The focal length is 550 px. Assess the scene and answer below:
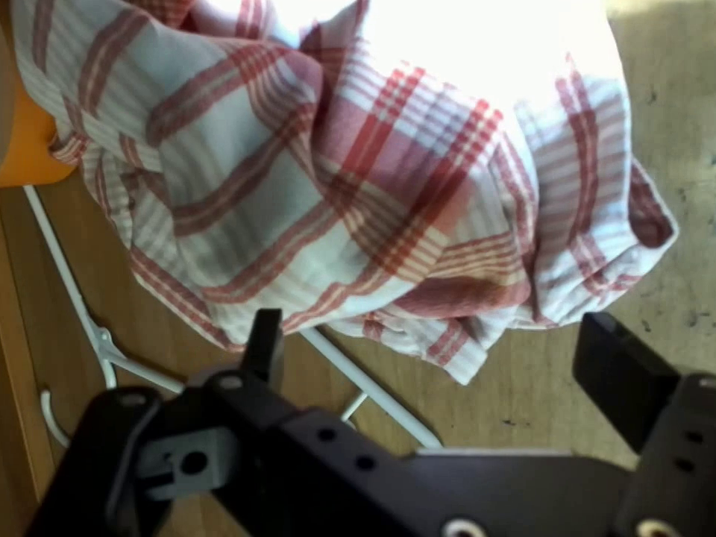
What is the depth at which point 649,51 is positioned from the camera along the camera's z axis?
0.637 ft

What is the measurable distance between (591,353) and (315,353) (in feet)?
0.521

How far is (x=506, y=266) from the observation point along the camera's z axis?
0.191 metres

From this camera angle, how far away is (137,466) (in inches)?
3.59

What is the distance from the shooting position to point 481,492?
87mm

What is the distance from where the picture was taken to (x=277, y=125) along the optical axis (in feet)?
0.545

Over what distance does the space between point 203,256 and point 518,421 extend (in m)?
0.159

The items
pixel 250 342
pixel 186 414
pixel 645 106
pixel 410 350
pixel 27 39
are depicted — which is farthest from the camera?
pixel 410 350

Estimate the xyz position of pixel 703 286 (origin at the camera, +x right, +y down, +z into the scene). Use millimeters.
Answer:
(122, 7, 203)

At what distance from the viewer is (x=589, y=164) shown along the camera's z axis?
0.608 ft

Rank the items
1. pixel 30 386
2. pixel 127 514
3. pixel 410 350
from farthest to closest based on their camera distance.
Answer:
1. pixel 30 386
2. pixel 410 350
3. pixel 127 514

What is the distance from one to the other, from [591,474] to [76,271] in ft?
1.162

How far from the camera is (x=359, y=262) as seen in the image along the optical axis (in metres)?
0.177

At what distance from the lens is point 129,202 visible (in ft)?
0.933

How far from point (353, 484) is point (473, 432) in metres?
0.190

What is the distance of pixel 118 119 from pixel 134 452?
0.105 m

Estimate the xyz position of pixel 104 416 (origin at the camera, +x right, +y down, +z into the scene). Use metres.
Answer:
(-0.047, 0.028, 0.099)

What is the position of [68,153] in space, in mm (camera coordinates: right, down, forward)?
(-158, -63, 289)

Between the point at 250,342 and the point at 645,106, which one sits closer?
the point at 250,342

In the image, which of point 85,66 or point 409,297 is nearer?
point 85,66

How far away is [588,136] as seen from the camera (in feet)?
0.613

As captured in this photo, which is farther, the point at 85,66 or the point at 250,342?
the point at 85,66

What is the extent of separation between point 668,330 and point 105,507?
20.2 cm
